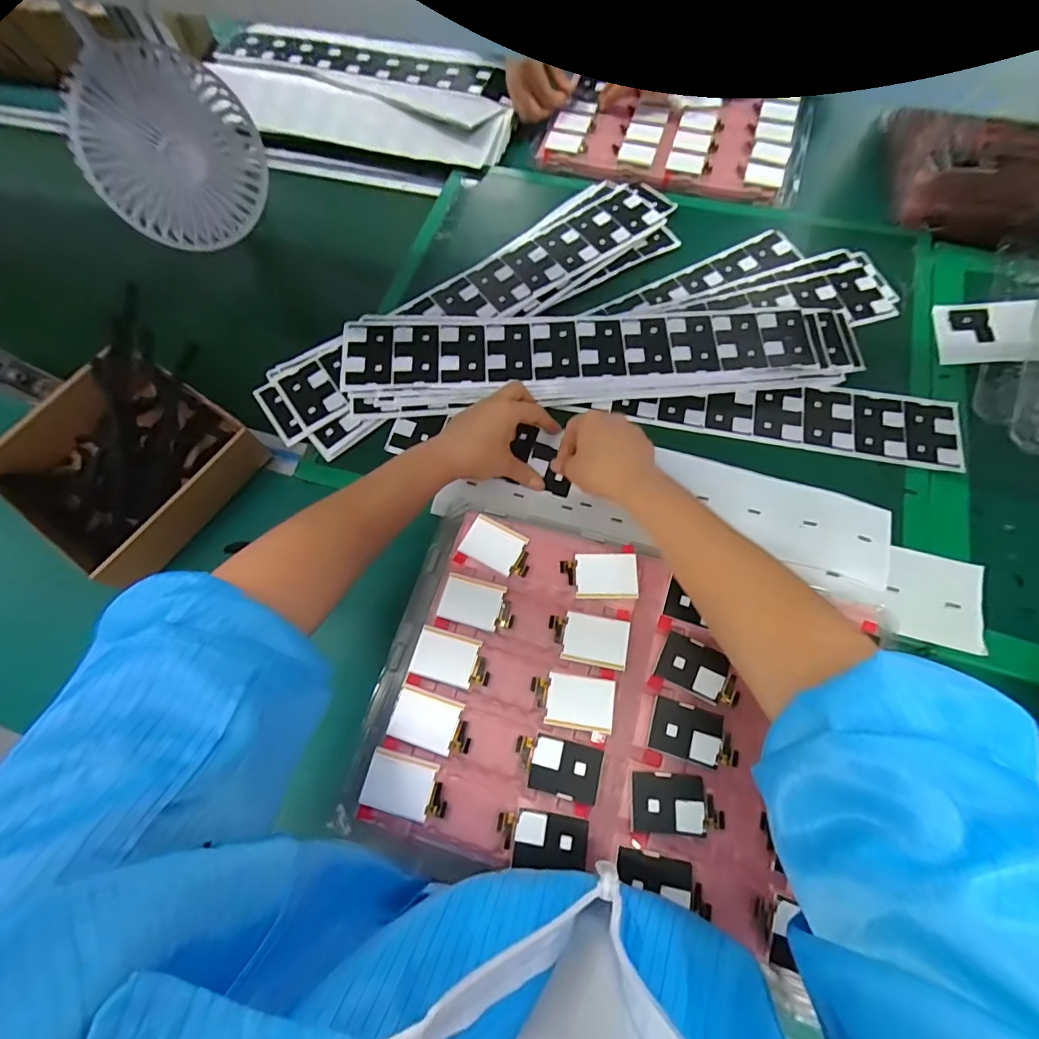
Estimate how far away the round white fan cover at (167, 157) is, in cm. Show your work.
Edge pixels: (168, 46), (168, 247)
True size: about 17.8 cm
Apparent size = 247 - 46 = 201 px
Focal length: about 480 px
Depth = focal length * true size / apparent size = 480 * 17.8 / 201 = 42.5 cm
